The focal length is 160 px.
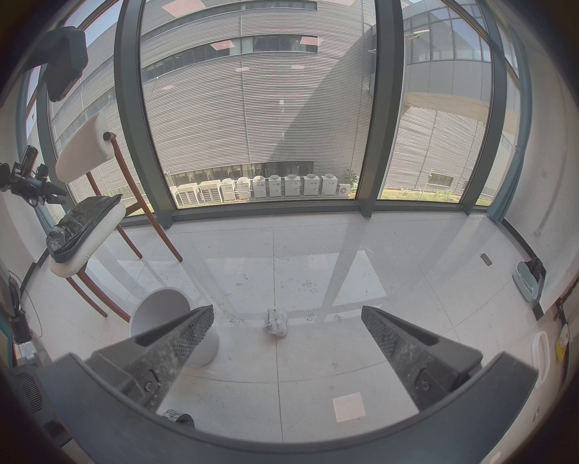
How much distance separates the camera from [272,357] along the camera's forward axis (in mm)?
454

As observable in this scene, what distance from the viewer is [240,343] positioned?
488 millimetres

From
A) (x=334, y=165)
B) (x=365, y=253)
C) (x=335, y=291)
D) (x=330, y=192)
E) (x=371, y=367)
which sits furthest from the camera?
(x=330, y=192)

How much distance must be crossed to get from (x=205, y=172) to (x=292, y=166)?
1.920 ft

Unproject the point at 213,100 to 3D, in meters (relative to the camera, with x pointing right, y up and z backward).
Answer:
(-0.418, 0.739, -0.661)

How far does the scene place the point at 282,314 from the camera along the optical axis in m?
0.543

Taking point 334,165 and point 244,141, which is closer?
point 244,141

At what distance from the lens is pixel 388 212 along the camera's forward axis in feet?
3.641

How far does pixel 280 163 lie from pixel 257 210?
345 mm

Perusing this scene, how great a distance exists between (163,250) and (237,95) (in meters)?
1.012

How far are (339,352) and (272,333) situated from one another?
25.1 cm

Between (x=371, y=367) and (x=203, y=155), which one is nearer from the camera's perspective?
(x=371, y=367)

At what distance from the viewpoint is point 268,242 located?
0.883 metres

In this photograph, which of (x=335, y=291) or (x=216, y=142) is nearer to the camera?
(x=335, y=291)

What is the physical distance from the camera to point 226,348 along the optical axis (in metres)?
0.470

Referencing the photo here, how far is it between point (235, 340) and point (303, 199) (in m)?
0.953

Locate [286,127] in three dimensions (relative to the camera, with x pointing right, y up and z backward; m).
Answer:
(-0.009, 0.614, -0.811)

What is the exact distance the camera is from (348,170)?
3.312 ft

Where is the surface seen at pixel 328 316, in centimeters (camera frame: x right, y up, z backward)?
(15.8, -33.1, -56.5)

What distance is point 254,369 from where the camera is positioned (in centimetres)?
42.1

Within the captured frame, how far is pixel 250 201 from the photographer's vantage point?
110.4 cm

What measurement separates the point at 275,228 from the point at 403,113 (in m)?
1.168

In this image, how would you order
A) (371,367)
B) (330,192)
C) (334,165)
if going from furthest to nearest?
1. (330,192)
2. (334,165)
3. (371,367)
